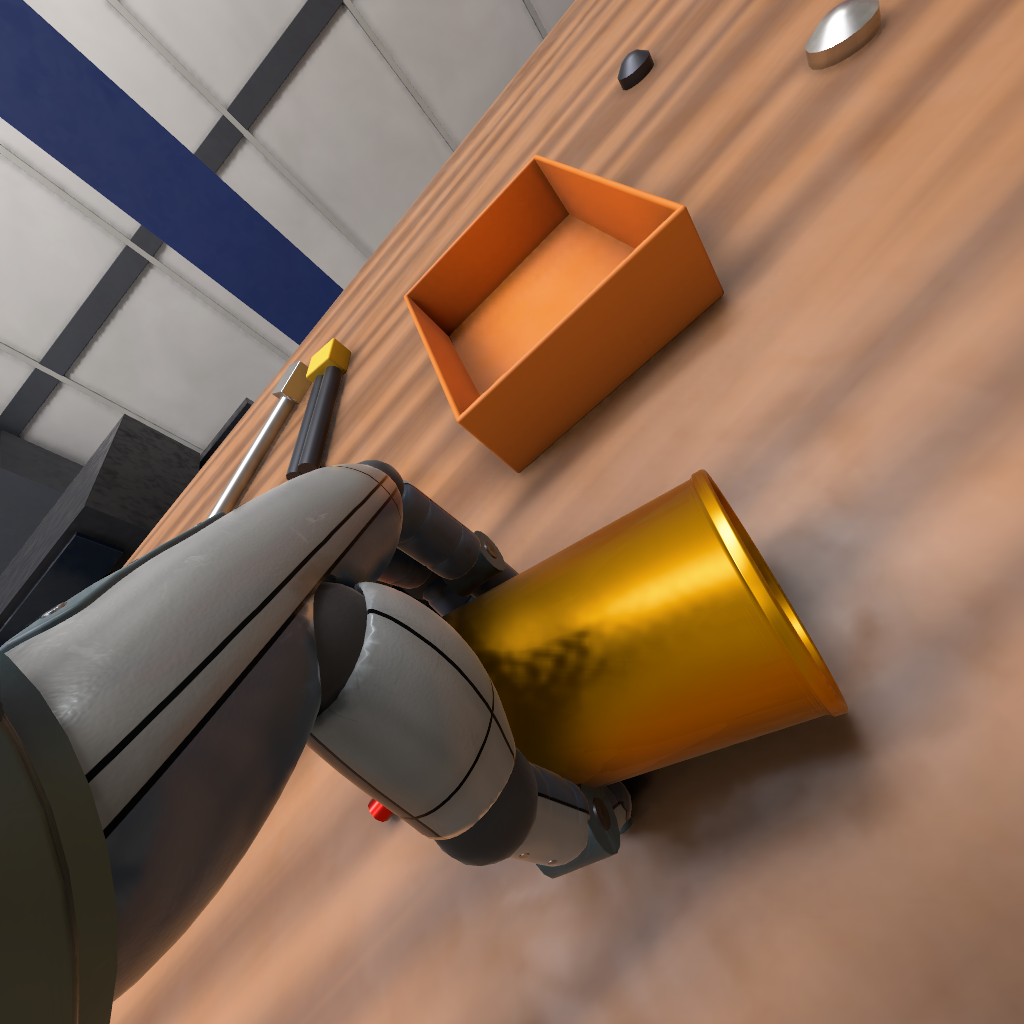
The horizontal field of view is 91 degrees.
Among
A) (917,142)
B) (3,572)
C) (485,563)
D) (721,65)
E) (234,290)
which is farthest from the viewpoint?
(3,572)

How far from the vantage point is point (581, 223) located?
0.315 meters

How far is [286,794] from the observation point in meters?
0.239

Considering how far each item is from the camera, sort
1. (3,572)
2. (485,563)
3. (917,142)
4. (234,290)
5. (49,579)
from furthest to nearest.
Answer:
(3,572)
(49,579)
(234,290)
(917,142)
(485,563)

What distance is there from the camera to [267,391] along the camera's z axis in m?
0.634

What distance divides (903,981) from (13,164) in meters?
2.664

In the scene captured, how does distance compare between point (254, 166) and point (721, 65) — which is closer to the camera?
point (721, 65)

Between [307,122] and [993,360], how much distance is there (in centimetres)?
251.9

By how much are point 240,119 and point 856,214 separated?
242.5cm

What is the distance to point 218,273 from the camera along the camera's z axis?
3.689ft

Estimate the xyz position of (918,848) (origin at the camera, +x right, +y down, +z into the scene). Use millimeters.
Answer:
(85, 70, 104)

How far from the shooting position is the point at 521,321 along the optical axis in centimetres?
30.4

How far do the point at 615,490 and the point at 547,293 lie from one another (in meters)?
0.160

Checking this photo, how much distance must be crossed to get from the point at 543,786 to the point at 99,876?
0.256 feet

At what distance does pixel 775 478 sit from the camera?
0.529 feet

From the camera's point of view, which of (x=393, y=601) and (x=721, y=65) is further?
(x=721, y=65)

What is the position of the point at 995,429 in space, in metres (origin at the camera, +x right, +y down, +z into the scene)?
(0.126, -0.022, 0.130)

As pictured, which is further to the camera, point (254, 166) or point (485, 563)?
point (254, 166)

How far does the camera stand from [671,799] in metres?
0.137

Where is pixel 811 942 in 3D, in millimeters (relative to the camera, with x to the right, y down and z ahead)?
(65, 93, 107)

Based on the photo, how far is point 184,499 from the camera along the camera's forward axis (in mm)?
639

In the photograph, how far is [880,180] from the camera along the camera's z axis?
0.191 m

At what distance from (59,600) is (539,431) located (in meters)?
1.648
